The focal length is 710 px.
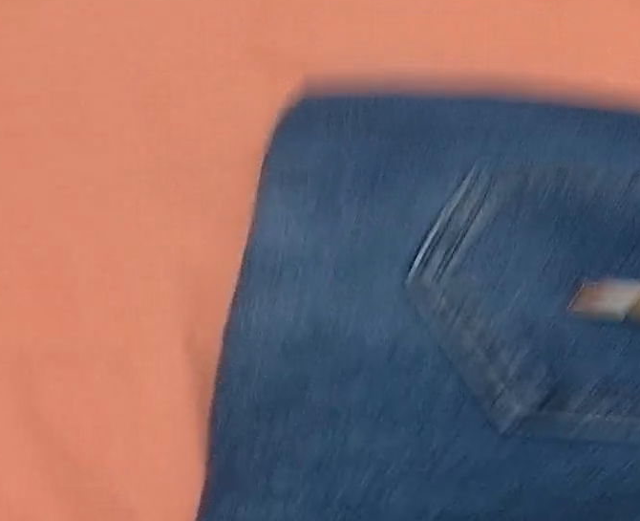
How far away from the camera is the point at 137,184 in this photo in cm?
34.0

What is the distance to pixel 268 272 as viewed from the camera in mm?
268

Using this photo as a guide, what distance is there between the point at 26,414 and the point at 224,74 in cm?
23.8

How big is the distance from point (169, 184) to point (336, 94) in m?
0.10

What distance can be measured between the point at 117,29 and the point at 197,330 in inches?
10.88

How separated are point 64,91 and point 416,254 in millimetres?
251

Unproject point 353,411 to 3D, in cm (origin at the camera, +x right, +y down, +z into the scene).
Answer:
(1.1, 4.7, 21.9)

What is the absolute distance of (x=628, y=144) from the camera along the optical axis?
1.046 ft

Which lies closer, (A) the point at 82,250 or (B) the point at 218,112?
(A) the point at 82,250

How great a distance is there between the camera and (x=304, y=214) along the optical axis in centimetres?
29.2

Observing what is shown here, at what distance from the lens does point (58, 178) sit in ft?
1.14

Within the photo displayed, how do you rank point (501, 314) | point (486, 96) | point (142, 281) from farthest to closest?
point (486, 96) > point (142, 281) > point (501, 314)

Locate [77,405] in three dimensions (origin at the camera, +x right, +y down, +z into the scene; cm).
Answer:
(-9.1, 5.3, 25.3)

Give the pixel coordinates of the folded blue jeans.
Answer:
(561,392)

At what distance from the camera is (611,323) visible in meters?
0.24

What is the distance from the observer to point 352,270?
266 mm

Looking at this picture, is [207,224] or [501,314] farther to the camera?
[207,224]

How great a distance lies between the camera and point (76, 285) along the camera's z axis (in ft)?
0.97
